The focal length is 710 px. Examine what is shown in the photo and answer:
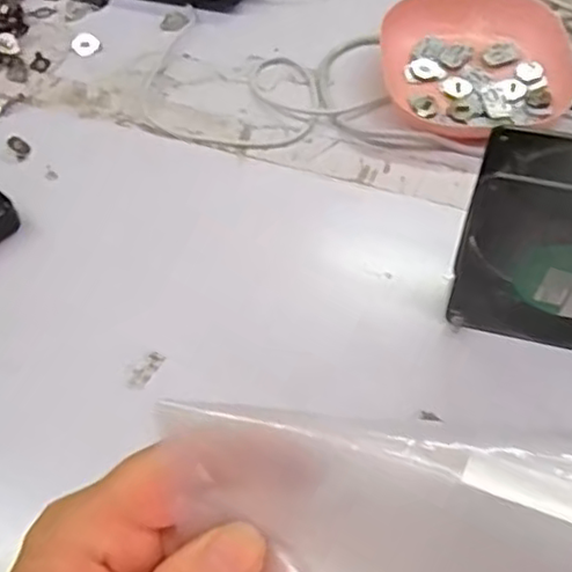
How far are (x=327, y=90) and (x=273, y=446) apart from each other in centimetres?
38.9

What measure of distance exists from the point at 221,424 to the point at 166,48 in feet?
1.47

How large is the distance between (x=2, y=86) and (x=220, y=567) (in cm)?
47.5

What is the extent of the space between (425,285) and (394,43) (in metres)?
0.21

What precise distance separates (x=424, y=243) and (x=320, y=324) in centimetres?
8.9

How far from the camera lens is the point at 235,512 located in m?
0.20

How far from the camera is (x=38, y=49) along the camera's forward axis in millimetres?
587

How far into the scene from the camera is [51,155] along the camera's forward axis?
1.670 ft

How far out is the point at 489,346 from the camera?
1.341ft

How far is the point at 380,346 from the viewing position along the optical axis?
1.366 ft

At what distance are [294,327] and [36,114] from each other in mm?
275

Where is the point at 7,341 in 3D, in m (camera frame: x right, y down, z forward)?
(-0.161, 0.032, 0.415)

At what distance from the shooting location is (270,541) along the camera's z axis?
0.672 ft

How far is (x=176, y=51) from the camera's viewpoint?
22.61 inches

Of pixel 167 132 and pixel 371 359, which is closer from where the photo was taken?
pixel 371 359

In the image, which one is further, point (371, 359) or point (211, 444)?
point (371, 359)

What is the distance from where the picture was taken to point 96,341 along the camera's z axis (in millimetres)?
412

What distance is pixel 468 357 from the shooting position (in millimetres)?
406

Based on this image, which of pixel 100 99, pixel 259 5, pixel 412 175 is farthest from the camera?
pixel 259 5

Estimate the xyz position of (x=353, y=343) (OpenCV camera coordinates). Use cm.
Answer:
(4.0, 3.4, 41.9)

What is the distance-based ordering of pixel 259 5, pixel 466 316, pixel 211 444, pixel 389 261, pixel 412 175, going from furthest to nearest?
pixel 259 5 > pixel 412 175 > pixel 389 261 > pixel 466 316 > pixel 211 444

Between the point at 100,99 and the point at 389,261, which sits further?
the point at 100,99

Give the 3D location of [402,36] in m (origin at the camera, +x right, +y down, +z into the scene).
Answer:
(0.089, -0.191, 0.544)
